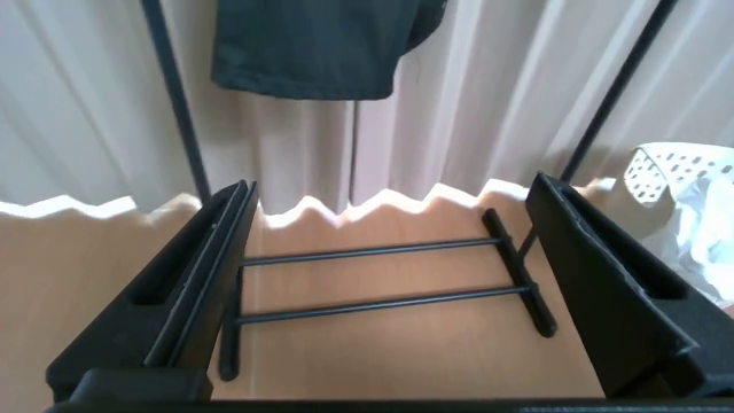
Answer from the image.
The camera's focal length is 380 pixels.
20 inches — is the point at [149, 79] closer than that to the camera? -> no
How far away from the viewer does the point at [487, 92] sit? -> roughly 35.7 inches
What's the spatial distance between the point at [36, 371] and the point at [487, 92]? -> roughly 46.0 inches
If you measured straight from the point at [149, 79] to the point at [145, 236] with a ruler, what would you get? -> roughly 17.8 inches
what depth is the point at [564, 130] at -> roughly 40.4 inches
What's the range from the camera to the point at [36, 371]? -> roughly 30.4 inches
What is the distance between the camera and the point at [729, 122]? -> roughly 42.3 inches
